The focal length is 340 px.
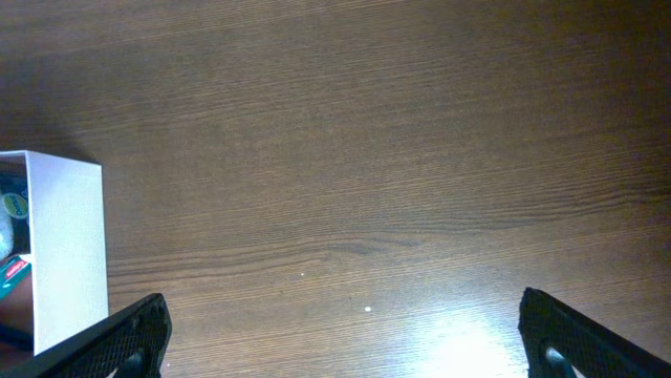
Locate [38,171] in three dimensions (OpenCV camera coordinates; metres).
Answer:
(-0.248, -0.014, 0.284)

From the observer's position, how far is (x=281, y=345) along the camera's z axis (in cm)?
36.1

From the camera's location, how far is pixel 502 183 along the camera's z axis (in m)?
0.38

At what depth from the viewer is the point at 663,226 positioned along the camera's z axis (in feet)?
1.23

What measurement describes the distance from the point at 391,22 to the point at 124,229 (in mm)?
375

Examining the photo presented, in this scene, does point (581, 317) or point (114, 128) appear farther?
point (114, 128)

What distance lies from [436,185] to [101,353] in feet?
1.15

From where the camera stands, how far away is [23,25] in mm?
381

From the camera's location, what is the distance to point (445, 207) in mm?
373

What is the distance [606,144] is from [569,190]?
69 mm

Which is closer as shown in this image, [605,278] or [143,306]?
[143,306]

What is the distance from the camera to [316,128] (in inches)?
14.83

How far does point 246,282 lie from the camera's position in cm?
36.5

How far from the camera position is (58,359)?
6.1cm

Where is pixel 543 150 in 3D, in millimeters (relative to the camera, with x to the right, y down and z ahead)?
(237, -42, 379)

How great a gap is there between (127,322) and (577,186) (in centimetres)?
44.0

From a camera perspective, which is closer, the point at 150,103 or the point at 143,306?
the point at 143,306

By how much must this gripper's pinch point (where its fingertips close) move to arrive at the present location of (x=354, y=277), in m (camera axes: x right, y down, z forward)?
(0.024, 0.062, 0.272)

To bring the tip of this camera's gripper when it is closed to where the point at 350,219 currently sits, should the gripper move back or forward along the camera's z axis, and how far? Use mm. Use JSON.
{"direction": "forward", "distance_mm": 276}

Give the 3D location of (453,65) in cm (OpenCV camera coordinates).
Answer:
(13.7, -13.8, 38.4)

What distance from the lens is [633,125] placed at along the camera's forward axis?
0.38 metres

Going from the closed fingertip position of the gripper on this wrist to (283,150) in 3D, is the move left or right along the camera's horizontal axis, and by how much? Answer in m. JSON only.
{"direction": "left", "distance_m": 0.053}

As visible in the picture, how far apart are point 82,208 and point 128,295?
0.340ft

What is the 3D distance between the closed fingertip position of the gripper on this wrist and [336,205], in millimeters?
277

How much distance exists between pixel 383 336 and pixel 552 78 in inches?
13.60
